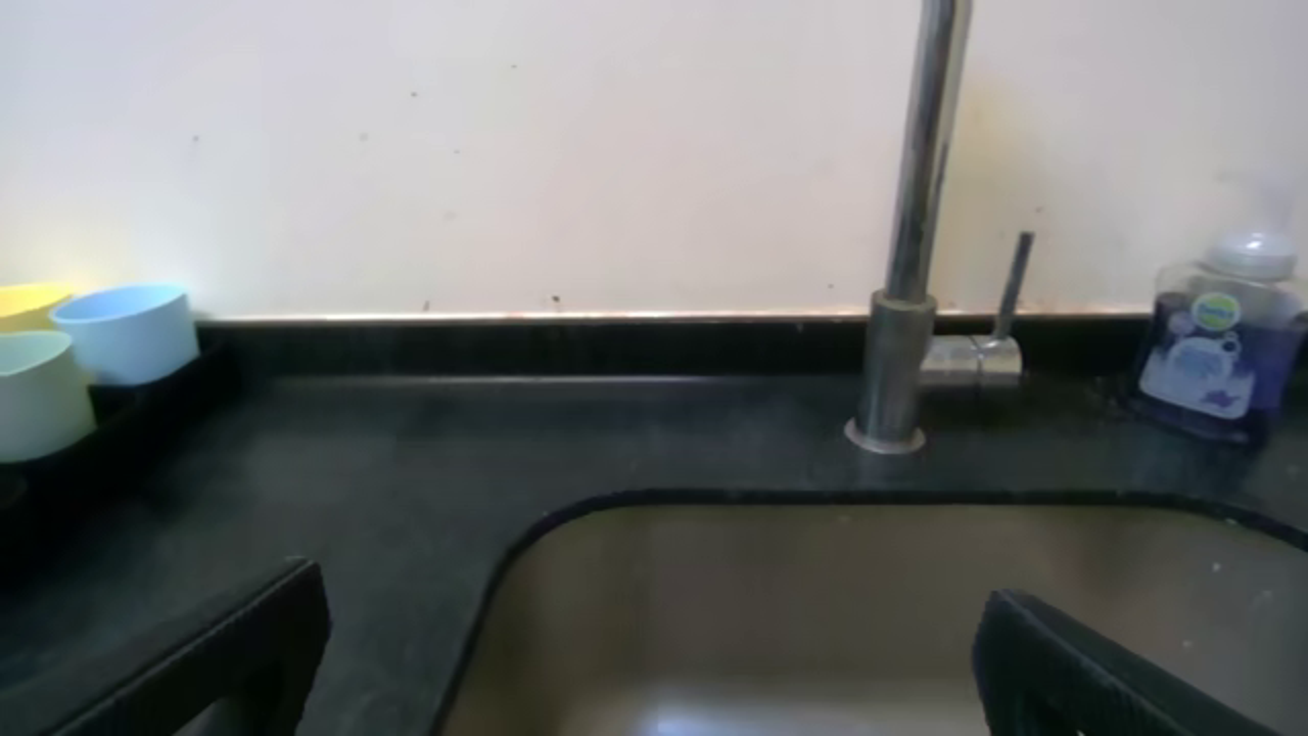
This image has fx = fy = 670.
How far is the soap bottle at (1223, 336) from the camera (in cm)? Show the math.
Actual size: about 13.2 cm
Opposite edges: (1199, 436), (1249, 234)
Size in the image = sqrt((1249 - 1199)^2 + (436 - 234)^2) = 208 px
Distance = focal length * actual size / size in the image = 670 * 13.2 / 208 = 42.5 cm
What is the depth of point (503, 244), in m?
0.51
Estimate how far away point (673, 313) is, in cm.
52.0
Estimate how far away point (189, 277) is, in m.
0.54
